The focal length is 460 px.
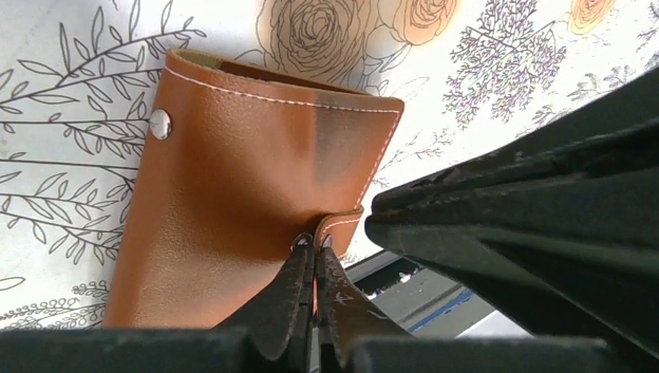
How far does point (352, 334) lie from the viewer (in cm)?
7.6

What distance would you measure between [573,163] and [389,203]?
4.7 cm

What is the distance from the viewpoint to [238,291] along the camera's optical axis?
5.57 inches

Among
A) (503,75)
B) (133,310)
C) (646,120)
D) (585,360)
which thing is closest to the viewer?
(585,360)

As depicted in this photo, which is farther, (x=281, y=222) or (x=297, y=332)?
(x=281, y=222)

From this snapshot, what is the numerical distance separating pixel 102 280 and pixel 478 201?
4.20 inches

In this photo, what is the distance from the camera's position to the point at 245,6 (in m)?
0.110

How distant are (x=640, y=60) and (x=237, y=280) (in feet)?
0.885

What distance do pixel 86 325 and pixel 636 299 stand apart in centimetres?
14.5

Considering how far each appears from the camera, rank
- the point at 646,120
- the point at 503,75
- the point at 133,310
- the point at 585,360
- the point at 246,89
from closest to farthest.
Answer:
the point at 585,360, the point at 646,120, the point at 246,89, the point at 133,310, the point at 503,75

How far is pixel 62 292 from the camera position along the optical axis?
0.409 ft

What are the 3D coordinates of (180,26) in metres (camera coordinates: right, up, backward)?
(-0.034, 0.036, -0.104)

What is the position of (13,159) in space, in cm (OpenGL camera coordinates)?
(-7.0, 0.6, -9.8)

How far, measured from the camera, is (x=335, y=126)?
12.5 centimetres

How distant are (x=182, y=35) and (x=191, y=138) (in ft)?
0.079

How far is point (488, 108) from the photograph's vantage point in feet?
0.664

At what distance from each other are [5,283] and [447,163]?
0.170 metres

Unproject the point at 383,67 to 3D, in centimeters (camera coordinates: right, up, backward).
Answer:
(1.8, 3.9, -14.9)

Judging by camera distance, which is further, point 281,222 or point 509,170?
point 281,222

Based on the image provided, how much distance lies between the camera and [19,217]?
106 mm

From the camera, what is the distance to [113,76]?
0.101m

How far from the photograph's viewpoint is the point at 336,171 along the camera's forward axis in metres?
0.136
